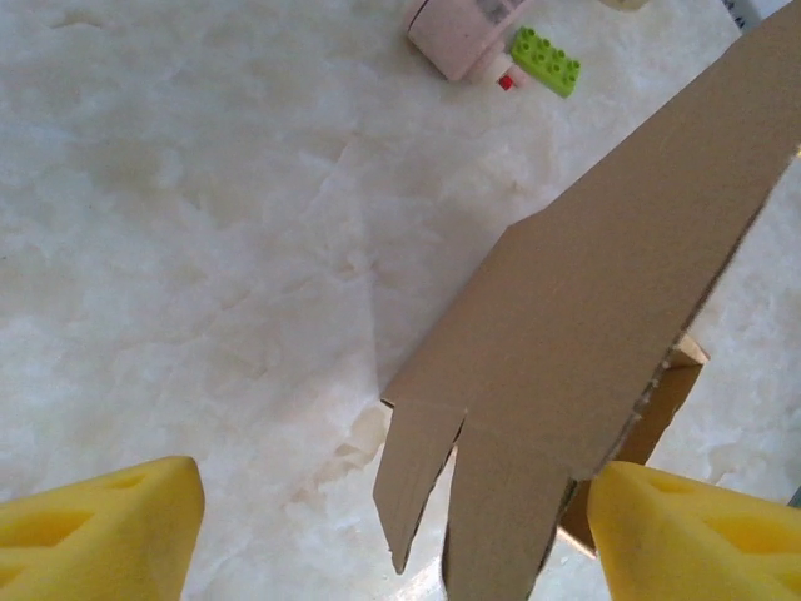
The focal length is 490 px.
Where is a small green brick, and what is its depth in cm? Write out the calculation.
Position in the image: (541, 59)
Endpoints: (514, 39), (575, 83)
Size in pixels = √((575 − 514)² + (83 − 39)²) = 75 px
Physical size ≈ 6.4 cm
Distance = focal length × physical size / size in pixels = 490 × 6.4 / 75 = 41.8 cm
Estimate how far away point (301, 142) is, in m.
0.331
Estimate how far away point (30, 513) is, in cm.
7.1
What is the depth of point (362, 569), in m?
0.293
